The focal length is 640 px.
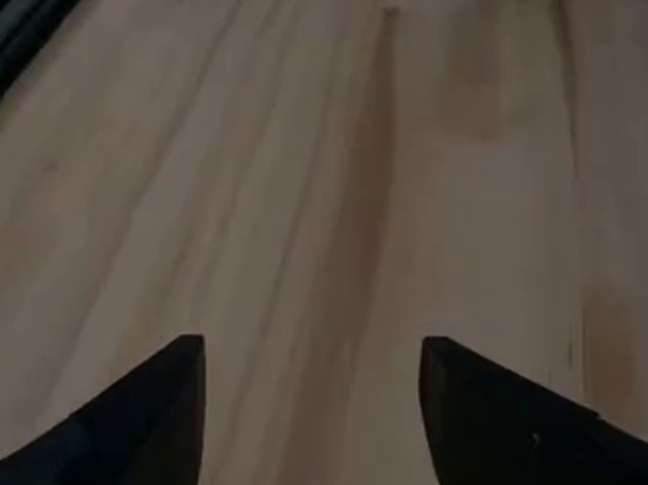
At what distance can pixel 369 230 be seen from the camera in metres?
0.374

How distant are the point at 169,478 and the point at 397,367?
9.85 inches

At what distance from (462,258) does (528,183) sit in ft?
0.258

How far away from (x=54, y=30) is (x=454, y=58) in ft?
1.007

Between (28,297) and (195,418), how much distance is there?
0.275 metres

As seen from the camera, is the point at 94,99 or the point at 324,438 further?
the point at 94,99

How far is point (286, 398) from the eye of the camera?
11.89 inches

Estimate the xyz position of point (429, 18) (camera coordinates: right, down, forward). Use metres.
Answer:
(0.082, -0.178, 0.524)

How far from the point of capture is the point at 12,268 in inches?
13.34

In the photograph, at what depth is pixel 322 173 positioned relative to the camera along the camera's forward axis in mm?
402

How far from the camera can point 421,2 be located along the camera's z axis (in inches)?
21.23

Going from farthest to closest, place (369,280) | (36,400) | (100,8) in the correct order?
1. (100,8)
2. (369,280)
3. (36,400)

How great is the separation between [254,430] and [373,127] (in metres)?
0.226

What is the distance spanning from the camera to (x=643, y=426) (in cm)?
30.8

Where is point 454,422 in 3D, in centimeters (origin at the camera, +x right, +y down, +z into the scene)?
(1.8, 2.6, 9.3)

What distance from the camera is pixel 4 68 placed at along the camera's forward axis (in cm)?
43.7

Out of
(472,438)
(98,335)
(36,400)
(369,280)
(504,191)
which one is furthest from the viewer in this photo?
(504,191)

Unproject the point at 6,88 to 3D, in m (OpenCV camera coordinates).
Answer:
(-0.224, -0.109, 0.435)

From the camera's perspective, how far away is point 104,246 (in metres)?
0.353

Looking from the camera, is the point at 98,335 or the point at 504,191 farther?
the point at 504,191

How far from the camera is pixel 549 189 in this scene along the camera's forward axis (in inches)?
15.98

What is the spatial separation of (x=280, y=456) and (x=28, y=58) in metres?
0.351

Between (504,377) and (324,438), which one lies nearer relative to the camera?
(504,377)
